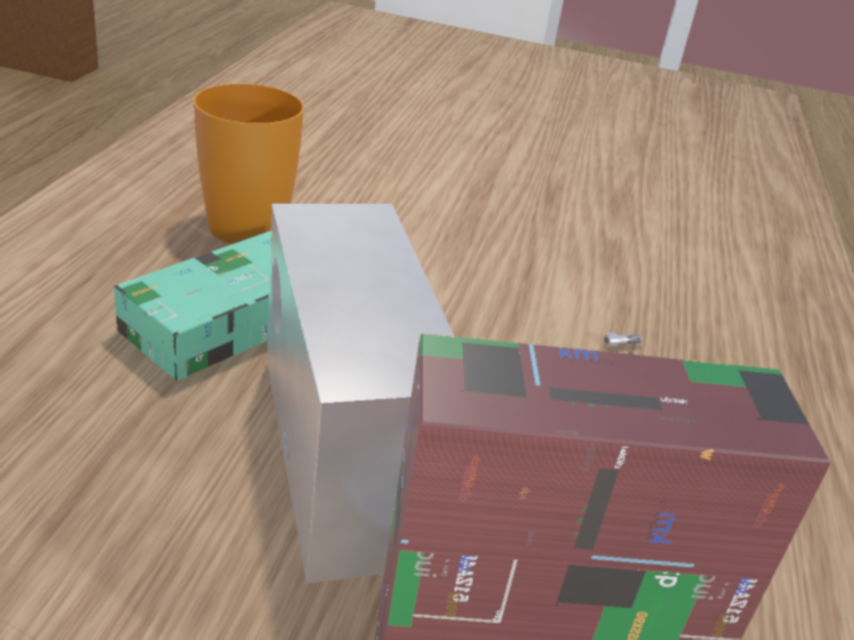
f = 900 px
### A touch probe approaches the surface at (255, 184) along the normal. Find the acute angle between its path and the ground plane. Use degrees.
6 deg

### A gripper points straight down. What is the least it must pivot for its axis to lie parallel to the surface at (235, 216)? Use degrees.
8 deg

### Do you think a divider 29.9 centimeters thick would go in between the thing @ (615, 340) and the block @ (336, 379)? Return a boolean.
False

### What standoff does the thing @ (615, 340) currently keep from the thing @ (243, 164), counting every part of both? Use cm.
29.3 centimeters

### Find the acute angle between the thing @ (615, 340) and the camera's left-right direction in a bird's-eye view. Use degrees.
16 deg

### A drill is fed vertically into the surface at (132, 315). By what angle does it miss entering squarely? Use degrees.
90 deg

